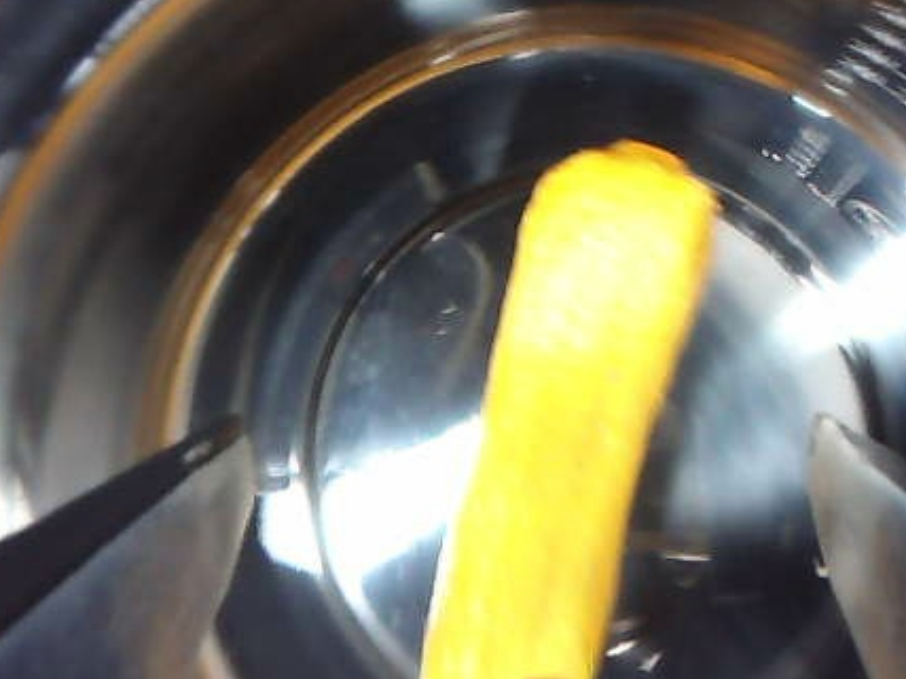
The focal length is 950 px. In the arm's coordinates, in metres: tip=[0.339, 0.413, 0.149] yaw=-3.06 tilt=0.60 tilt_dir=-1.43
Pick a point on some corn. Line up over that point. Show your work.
Corn: at (581, 409)
Going straight down, the gripper lands at: (539, 450)
Offset right in the image ≈ 0.008 m
Offset up in the image ≈ 0.008 m
Image right, in the arm's axes = (cos(yaw), sin(yaw)) = (cos(-3.06), sin(-3.06)) = (-0.997, -0.082)
Image up, in the arm's axes = (-sin(yaw), cos(yaw)) = (0.082, -0.997)
Move = offset right * image right + offset up * image up = 0.008 * (-0.997, -0.082) + 0.008 * (0.082, -0.997) = (-0.007, -0.009) m
Goal = tip + move = (0.339, 0.413) + (-0.007, -0.009) = (0.332, 0.404) m
Length of the move = sqrt((-0.007)^2 + (-0.009)^2) = 0.011 m
Lined up to begin with (within 0.02 m)? 0.011 < 0.02, so yes
